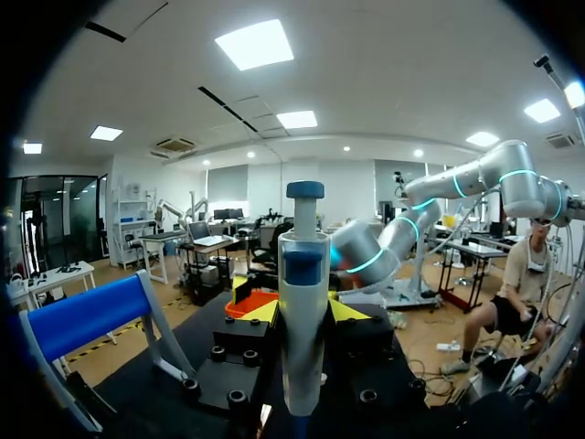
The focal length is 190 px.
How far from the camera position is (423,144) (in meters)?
3.10

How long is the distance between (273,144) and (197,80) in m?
2.49

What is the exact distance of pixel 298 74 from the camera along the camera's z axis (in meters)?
1.65

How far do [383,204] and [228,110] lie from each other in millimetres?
4304

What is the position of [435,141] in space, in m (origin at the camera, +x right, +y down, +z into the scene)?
(2.803, -1.827, 3.043)

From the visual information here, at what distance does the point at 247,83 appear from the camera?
174.8cm

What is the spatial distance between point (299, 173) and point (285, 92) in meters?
3.21

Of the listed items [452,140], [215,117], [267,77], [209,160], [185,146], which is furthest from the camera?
[209,160]

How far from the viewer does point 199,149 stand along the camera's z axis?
3944 mm

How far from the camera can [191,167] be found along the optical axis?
512.2cm

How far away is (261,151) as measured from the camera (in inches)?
169.90

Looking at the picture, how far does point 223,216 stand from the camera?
5.71 meters

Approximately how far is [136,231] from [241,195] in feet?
10.80

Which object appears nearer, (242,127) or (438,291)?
(438,291)

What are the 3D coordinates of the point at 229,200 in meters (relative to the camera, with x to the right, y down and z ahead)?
(-2.243, -0.873, 5.759)

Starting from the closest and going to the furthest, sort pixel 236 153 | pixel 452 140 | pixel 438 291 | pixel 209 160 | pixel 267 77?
1. pixel 267 77
2. pixel 438 291
3. pixel 452 140
4. pixel 236 153
5. pixel 209 160

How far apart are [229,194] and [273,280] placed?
6000 millimetres

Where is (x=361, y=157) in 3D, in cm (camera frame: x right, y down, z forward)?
(160.4, -189.4, 477.8)

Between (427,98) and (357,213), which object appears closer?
(427,98)

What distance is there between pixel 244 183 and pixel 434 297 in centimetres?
550.6

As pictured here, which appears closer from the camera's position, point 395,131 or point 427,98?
point 427,98

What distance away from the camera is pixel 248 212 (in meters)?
5.68

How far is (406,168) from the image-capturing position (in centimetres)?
478.4
